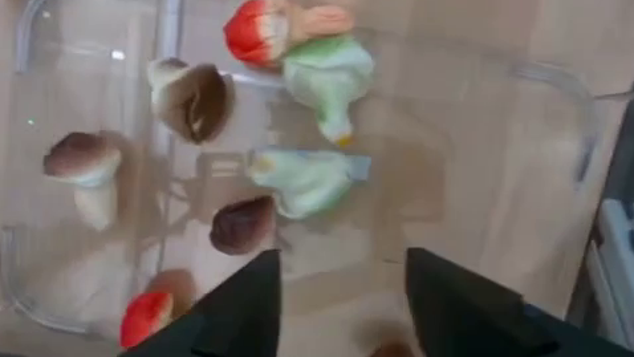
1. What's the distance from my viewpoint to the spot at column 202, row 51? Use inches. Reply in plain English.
It's roughly 6.4 inches from the lens.
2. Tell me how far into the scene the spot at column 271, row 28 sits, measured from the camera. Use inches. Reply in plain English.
Its depth is about 5.6 inches.
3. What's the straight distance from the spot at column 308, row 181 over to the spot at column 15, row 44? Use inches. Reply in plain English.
Somewhere around 4.9 inches.
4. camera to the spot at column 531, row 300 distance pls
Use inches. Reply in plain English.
It's 7.1 inches away.
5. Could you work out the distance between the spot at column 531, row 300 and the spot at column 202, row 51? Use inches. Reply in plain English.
Approximately 6.6 inches.
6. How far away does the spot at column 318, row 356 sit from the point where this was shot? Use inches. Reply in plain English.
Approximately 7.2 inches.
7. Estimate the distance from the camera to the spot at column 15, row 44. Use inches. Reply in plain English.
It's roughly 6.4 inches from the lens.
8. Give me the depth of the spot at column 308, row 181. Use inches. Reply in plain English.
About 6.5 inches from the camera.
